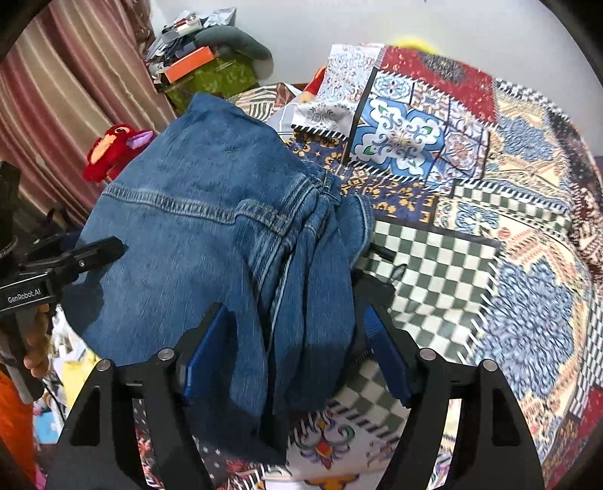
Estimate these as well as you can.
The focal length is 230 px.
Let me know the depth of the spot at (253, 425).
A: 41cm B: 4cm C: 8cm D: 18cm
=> C: 8cm
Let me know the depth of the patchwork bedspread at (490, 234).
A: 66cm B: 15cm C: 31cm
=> B: 15cm
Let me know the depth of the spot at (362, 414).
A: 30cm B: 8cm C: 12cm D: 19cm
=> C: 12cm
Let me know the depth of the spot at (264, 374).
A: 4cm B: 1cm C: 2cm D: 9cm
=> D: 9cm
